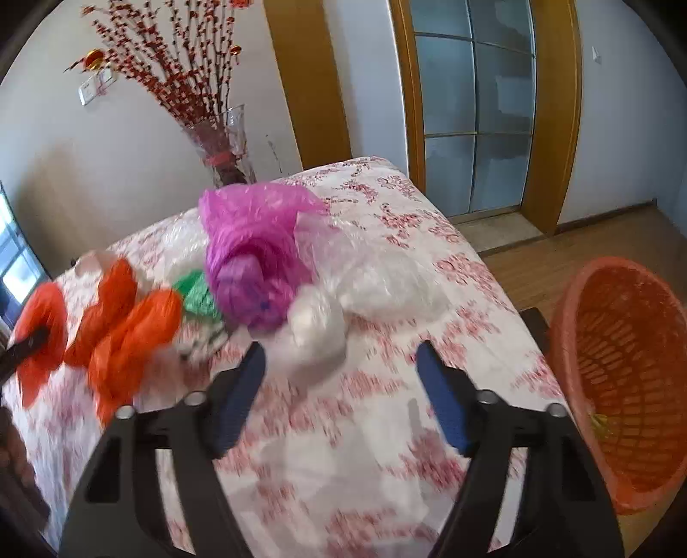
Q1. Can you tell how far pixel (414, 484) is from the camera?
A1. ~10.6 cm

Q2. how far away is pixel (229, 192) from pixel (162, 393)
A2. ~17.1 cm

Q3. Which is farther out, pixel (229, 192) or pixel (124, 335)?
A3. Pixel (229, 192)

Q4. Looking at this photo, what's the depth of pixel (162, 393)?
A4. ~13.4 cm

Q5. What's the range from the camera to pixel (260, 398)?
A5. ~15.6 cm

